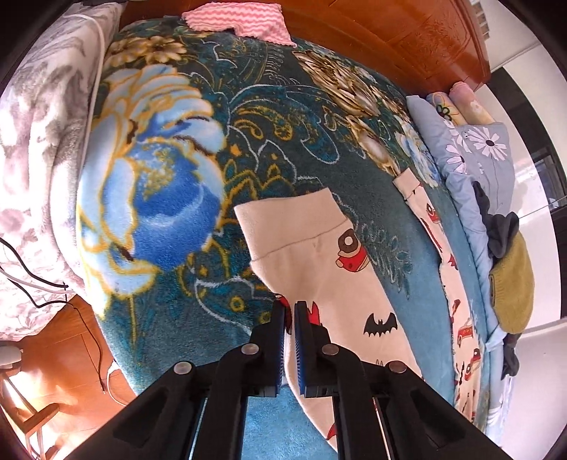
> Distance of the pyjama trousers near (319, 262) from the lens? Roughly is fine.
16 centimeters.
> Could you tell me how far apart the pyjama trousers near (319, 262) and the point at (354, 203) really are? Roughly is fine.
9 centimeters.
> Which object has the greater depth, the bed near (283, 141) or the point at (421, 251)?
The point at (421, 251).
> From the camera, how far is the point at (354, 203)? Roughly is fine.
21 centimeters.
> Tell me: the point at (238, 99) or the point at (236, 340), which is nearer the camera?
The point at (236, 340).
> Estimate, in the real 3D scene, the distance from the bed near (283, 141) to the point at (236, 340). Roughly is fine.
17 centimeters.
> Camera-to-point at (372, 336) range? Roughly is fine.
17 centimeters.
